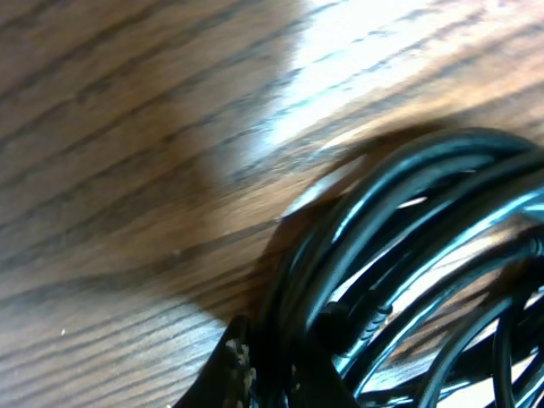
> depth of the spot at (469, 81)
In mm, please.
Approx. 80 mm.
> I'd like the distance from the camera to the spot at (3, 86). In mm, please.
Approx. 61 mm.
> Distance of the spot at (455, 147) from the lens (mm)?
Approx. 78 mm.
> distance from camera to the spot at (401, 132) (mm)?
Approx. 83 mm.
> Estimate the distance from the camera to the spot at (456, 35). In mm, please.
Approx. 74 mm.
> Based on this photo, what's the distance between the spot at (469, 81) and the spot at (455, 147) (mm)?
Approx. 16 mm.
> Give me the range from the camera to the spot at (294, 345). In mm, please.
Approx. 80 mm.
